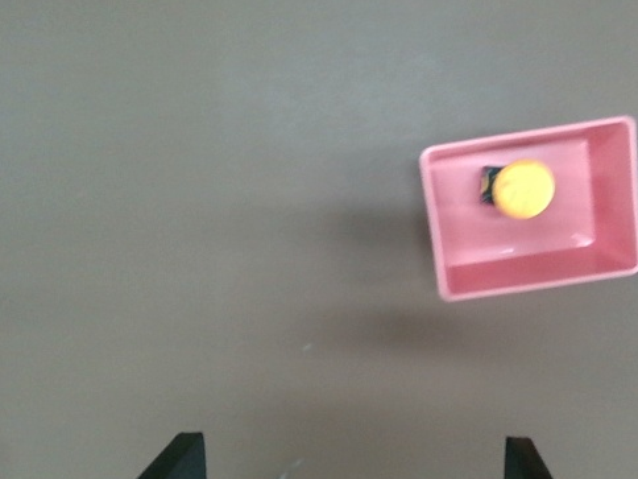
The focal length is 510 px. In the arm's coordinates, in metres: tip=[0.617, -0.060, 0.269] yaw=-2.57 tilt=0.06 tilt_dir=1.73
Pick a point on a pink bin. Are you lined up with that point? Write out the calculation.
Pink bin: pixel (535, 276)
Where the gripper would land: (385, 277)
Error right in the picture ≈ 0.115 m
Error up in the picture ≈ 0.010 m
Picture right, in the arm's axes = (cos(yaw), sin(yaw)) = (cos(-2.57), sin(-2.57)) = (-0.841, -0.541)
Picture up, in the arm's axes = (-sin(yaw), cos(yaw)) = (0.541, -0.841)
Move = error right × picture right + error up × picture up = 0.115 × (-0.841, -0.541) + 0.010 × (0.541, -0.841) = (-0.091, -0.071) m
Goal = tip + move = (0.617, -0.060) + (-0.091, -0.071) = (0.526, -0.131) m
Distance to move = √((-0.091)² + (-0.071)²) = 0.115 m
Lined up (within 0.02 m)? 0.115 ≥ 0.02, so no
